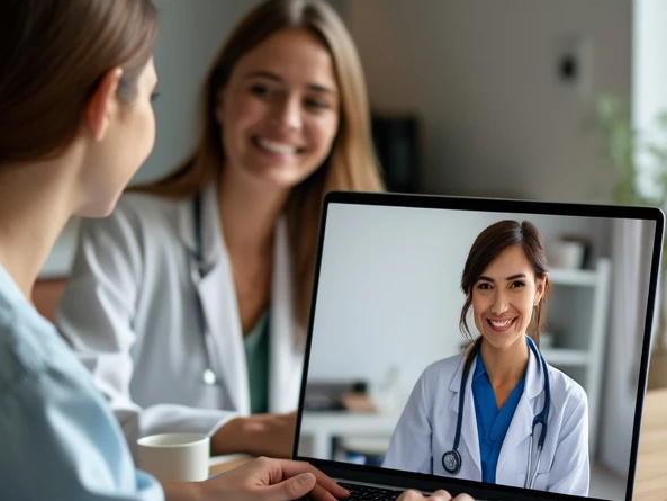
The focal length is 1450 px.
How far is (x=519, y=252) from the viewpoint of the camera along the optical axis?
53.8 inches

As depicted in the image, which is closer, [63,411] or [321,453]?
[63,411]

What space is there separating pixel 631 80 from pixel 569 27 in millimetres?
240

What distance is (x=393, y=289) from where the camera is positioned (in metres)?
1.45

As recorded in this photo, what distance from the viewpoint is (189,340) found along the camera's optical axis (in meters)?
2.15

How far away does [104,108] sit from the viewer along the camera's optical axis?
3.95 feet

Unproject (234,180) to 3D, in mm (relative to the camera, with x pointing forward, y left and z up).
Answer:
(2247, 153, 108)

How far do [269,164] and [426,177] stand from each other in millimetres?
1692

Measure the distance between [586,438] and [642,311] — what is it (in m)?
0.13

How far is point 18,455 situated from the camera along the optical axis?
103 cm

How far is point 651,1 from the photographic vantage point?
3268 mm

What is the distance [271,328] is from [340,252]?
2.31 ft

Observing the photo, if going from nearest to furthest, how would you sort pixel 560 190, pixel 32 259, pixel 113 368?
1. pixel 32 259
2. pixel 113 368
3. pixel 560 190

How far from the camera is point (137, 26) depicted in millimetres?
1216

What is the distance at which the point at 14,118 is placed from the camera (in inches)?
46.1

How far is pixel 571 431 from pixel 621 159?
187cm

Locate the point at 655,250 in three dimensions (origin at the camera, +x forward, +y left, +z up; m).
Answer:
(1.32, -0.29, 0.00)

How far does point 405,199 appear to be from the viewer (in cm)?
146

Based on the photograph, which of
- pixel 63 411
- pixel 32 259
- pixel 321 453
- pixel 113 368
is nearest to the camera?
pixel 63 411

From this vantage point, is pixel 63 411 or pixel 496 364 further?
pixel 496 364

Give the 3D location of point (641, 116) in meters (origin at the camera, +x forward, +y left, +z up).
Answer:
(3.27, -0.69, 0.30)

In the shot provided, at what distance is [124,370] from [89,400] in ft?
3.12

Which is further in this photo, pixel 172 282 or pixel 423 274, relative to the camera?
pixel 172 282
